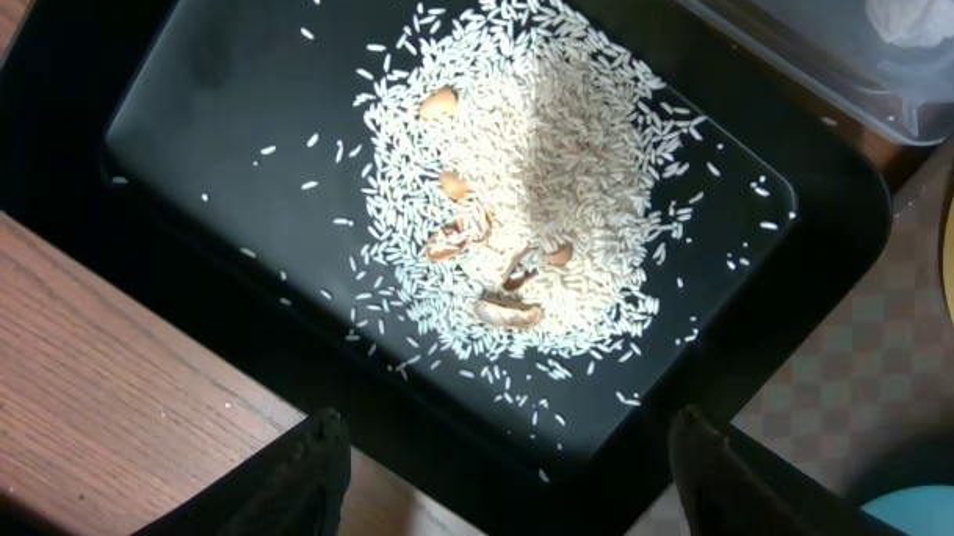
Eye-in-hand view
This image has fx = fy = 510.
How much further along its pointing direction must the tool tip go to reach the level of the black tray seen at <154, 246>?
roughly 0.112 m
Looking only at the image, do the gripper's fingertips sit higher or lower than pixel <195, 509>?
higher
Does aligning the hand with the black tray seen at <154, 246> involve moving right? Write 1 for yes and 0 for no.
0
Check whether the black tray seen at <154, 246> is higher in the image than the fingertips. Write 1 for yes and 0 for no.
1
